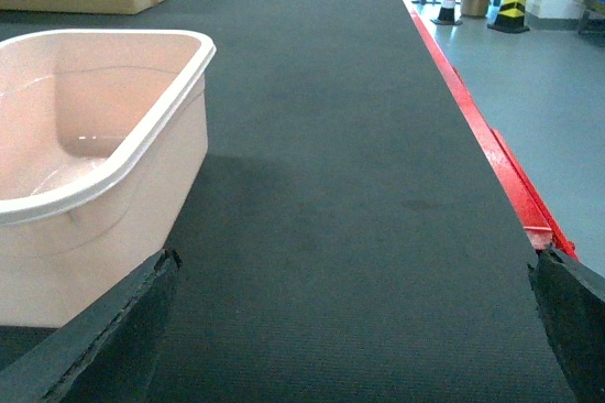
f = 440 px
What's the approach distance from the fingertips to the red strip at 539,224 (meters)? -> Around 0.289 m
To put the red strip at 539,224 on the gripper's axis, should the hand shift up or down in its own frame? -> Down
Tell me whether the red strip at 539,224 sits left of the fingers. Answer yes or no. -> No
